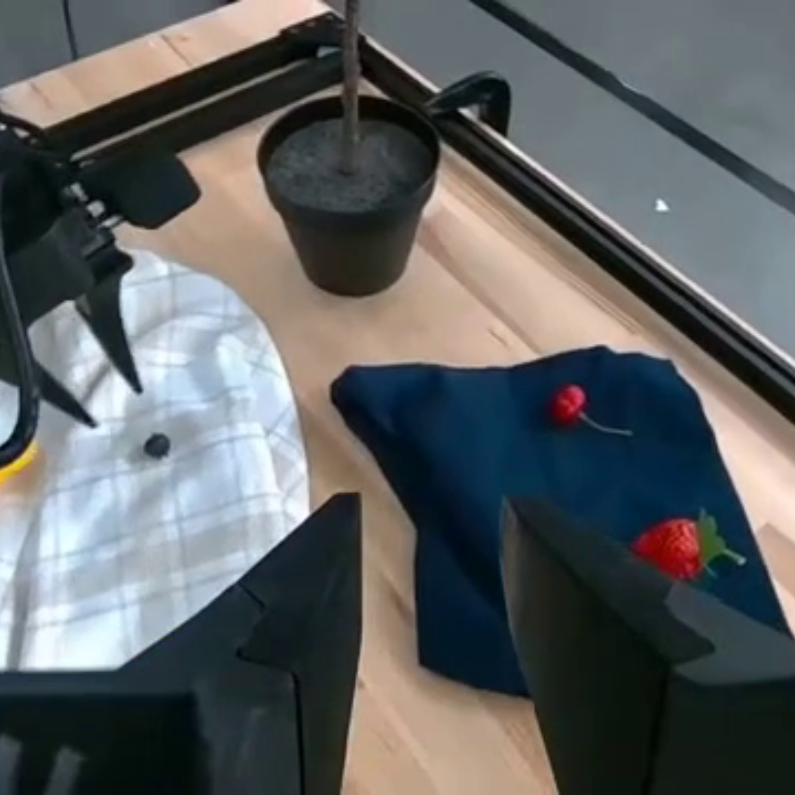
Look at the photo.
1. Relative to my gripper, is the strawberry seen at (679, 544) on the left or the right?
It's right for the strawberry seen at (679, 544).
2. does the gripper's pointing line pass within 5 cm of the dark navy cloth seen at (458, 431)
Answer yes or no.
No
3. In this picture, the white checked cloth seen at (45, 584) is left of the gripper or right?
Looks like left.
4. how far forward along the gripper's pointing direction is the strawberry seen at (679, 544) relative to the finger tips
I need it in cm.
24 cm along the approach axis.
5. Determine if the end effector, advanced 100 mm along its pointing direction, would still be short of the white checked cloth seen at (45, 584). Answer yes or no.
Yes
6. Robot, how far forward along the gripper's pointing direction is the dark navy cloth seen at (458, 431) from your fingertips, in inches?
12 in forward.
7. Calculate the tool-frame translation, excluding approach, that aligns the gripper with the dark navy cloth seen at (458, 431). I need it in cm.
You'd move 4 cm right and 11 cm down.
